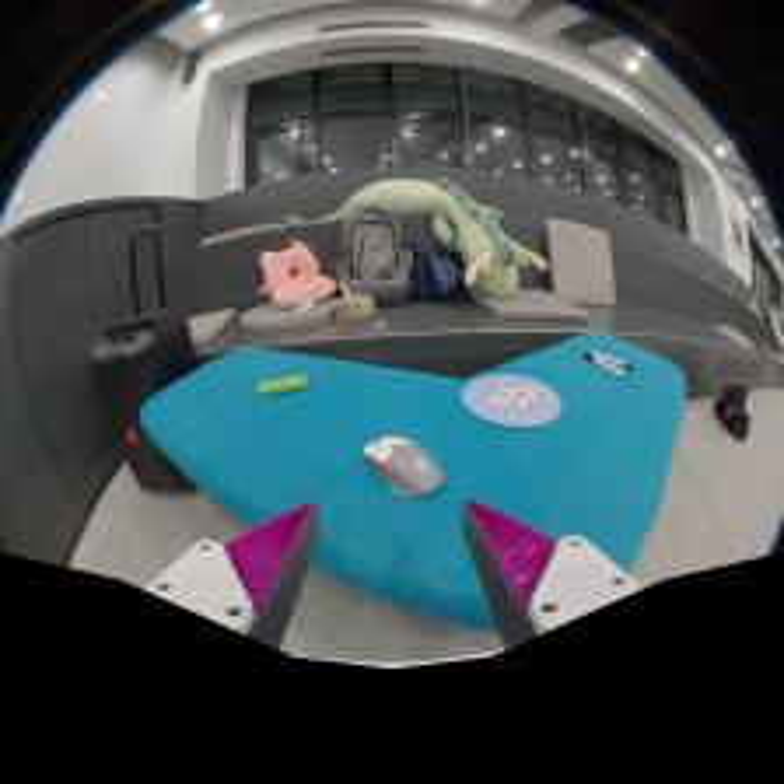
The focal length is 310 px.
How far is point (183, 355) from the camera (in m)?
0.808
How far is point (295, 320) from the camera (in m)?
1.062
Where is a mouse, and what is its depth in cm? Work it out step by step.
Position in the image: (407, 470)
Endpoints: (385, 483), (420, 449)
Size in pixels = √((420 − 385)² + (483 − 449)²) = 49 px
Physical size ≈ 6.6 cm
Distance = focal length × physical size ÷ size in pixels = 310 × 6.6 ÷ 49 = 41.8 cm
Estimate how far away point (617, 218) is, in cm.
171.0
